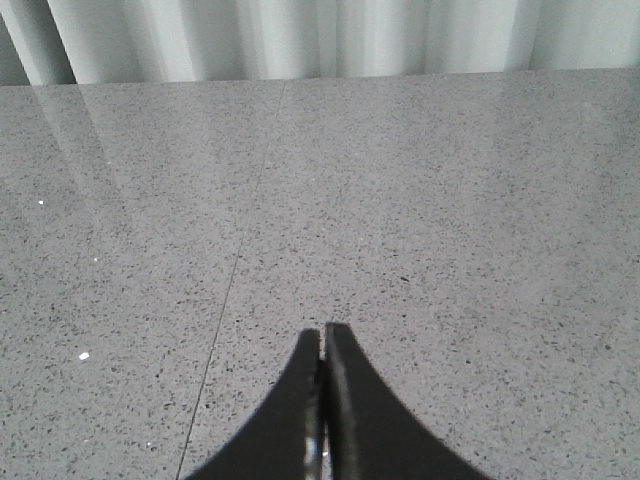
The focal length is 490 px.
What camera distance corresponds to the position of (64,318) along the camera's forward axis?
0.333 meters

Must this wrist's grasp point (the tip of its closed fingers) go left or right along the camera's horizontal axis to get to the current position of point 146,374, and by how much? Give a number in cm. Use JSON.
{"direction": "left", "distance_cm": 10.4}

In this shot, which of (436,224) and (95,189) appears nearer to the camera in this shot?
(436,224)

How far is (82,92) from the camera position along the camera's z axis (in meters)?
0.628

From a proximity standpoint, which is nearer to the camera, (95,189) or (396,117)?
(95,189)

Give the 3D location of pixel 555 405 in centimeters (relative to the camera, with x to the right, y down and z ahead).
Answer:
(12.8, 9.5, 26.7)

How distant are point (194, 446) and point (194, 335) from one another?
0.243 ft

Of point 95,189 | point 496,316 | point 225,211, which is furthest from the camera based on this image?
point 95,189

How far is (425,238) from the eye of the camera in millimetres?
378

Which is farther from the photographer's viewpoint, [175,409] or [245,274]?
[245,274]

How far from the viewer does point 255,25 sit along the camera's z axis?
24.07 inches

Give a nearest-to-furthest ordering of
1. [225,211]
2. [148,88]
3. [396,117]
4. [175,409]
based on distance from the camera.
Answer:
[175,409]
[225,211]
[396,117]
[148,88]

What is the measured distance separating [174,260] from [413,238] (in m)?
0.183

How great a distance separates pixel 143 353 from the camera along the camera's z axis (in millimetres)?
307

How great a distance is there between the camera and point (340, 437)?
7.8 cm

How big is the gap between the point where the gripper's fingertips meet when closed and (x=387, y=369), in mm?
184

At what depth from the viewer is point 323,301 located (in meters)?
0.332

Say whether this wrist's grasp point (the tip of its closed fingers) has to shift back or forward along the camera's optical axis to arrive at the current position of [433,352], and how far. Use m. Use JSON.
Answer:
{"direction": "forward", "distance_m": 0.180}

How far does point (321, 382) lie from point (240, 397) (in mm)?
207

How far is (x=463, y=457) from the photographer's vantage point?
24.8cm

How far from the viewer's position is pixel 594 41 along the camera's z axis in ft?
1.962

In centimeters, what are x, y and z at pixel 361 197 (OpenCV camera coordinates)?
(3.9, -2.7, 42.4)

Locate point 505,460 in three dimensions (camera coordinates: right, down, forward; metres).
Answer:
(0.093, 0.115, 0.246)

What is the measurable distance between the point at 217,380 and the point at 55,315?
5.15 inches

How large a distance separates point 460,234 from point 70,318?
0.934ft

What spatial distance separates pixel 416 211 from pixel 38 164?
14.72 inches

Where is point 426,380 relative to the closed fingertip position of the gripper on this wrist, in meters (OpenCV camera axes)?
(0.060, 0.055, 0.166)
